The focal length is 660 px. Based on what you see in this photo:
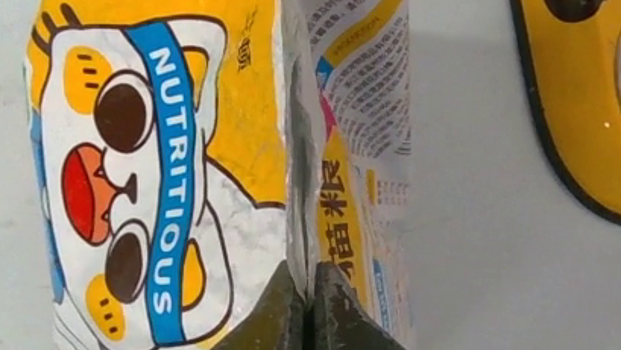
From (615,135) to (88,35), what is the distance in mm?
368

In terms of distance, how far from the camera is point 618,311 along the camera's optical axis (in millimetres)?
490

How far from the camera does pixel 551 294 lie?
0.47m

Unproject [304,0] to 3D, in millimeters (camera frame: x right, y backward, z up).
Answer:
(-2, -221, 58)

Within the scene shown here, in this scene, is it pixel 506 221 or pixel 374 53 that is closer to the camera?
pixel 374 53

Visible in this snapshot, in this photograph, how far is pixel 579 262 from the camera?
48.0 cm

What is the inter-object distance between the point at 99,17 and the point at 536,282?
14.58 inches

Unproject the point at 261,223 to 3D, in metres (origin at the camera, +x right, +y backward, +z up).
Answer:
(-0.012, -0.166, -0.012)

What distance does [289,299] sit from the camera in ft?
0.38

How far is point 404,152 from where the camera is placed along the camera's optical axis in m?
0.30

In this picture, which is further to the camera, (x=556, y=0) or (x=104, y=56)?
(x=556, y=0)

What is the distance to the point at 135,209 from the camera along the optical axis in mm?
206

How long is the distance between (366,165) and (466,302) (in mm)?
197

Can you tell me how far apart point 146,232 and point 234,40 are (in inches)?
2.63

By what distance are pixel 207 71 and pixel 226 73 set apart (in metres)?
0.01

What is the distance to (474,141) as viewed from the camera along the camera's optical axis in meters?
0.46

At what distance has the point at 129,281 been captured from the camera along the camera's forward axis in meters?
0.20

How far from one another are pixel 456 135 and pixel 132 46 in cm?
29.5

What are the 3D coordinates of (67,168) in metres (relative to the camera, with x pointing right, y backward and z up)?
(-0.084, -0.225, 0.002)

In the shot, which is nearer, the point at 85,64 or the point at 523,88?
the point at 85,64

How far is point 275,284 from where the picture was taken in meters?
0.12

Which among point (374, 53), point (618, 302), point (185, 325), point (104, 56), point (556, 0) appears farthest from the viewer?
point (618, 302)

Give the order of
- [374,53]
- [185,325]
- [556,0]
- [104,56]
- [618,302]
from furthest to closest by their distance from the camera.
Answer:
[618,302] > [556,0] > [374,53] > [104,56] > [185,325]
